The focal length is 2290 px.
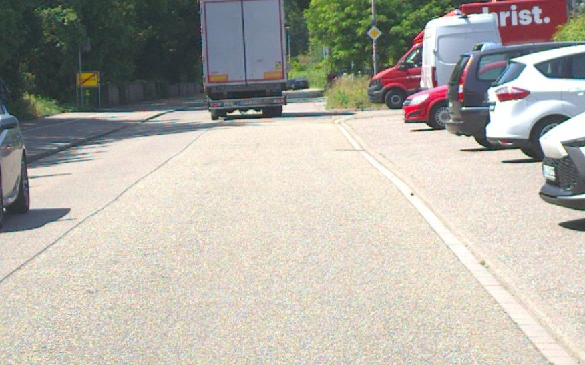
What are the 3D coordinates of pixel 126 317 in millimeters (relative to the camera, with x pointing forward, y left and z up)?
(14347, 1041, -843)

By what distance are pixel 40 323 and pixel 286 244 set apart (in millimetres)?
6111

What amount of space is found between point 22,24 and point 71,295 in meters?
56.1

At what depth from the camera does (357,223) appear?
2228cm

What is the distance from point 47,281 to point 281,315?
2.86 metres

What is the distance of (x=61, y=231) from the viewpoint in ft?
72.6

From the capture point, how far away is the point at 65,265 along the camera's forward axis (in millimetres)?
17974

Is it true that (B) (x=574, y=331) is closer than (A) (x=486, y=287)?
Yes

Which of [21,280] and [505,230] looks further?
[505,230]

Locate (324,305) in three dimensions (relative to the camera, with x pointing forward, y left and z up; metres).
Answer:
(15.09, -0.21, -0.80)

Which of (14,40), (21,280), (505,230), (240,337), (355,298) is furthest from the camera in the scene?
(14,40)

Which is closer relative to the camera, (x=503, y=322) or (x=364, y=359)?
(x=364, y=359)

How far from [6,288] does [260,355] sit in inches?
171

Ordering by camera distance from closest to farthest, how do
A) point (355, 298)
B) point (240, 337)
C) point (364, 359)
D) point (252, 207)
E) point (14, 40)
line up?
1. point (364, 359)
2. point (240, 337)
3. point (355, 298)
4. point (252, 207)
5. point (14, 40)

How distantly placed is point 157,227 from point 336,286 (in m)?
6.25

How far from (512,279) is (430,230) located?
4.50 metres

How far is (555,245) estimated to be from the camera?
19.3 m

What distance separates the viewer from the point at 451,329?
1360cm

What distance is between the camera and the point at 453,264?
17938 mm

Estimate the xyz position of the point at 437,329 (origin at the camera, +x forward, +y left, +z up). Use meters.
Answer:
(13.82, -0.87, -0.88)

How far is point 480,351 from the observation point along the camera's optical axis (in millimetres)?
12680

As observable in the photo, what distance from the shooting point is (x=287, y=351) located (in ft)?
41.4

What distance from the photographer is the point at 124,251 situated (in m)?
19.2
